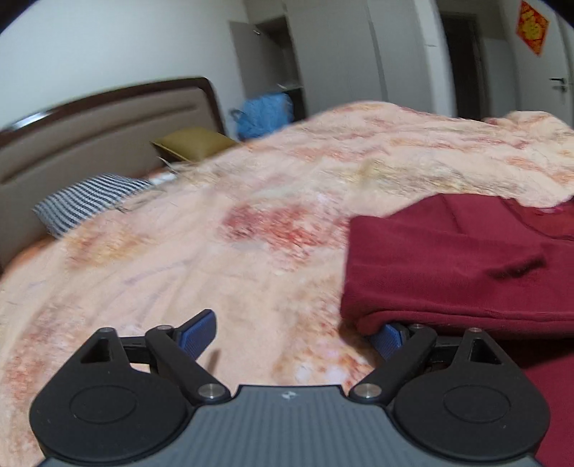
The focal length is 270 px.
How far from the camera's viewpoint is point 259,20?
6.993 feet

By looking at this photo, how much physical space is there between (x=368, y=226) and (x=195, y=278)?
17.1cm

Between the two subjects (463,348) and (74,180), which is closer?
(463,348)

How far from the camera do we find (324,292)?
7.49 inches

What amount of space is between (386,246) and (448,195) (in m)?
0.139

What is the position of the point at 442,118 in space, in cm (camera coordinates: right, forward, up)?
(76.4, 105.6, 65.3)

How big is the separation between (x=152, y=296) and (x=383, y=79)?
2.685 m

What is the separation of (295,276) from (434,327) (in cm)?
12.7

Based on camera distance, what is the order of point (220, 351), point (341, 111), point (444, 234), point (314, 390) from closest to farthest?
point (314, 390) < point (220, 351) < point (444, 234) < point (341, 111)

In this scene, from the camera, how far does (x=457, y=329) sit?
11.0 cm

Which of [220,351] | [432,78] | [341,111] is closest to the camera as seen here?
[220,351]

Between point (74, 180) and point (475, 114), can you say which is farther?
point (475, 114)

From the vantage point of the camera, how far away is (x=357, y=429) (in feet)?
0.153

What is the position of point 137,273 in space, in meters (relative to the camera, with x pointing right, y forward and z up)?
(-0.174, 0.269, -0.028)

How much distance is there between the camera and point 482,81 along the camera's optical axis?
8.260ft

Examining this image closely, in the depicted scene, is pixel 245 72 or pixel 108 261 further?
pixel 245 72

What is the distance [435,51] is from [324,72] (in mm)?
1163

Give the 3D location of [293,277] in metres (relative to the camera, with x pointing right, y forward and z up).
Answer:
(0.003, 0.218, -0.023)

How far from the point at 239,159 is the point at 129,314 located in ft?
1.895

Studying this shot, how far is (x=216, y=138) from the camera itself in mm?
1423

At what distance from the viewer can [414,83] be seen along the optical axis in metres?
1.973

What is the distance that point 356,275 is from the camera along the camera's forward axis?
160mm

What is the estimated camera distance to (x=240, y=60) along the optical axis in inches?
84.97
